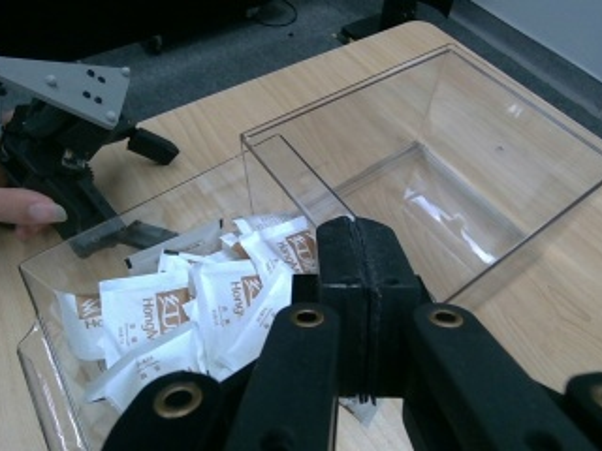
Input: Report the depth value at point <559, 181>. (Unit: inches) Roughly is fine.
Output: 12 inches.
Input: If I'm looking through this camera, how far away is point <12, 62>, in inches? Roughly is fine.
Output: I'd estimate 9 inches.
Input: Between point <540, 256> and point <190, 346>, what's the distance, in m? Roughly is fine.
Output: My estimate is 0.29 metres.
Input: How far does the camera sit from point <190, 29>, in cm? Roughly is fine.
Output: The depth is 154 centimetres.
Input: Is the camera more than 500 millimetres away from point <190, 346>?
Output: no
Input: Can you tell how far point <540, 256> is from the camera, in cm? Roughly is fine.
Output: Its depth is about 33 centimetres.
